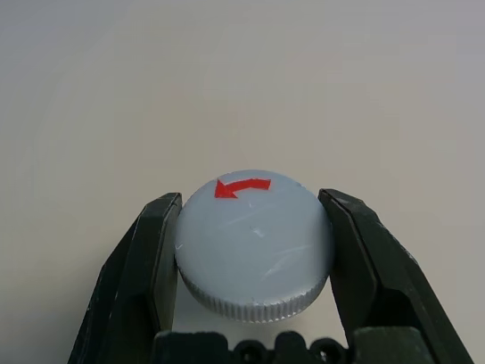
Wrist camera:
Q: How much distance separates the camera from the round grey cap?
A: 10.0 cm
Q: What's the round grey cap's width?
A: 4.6 cm
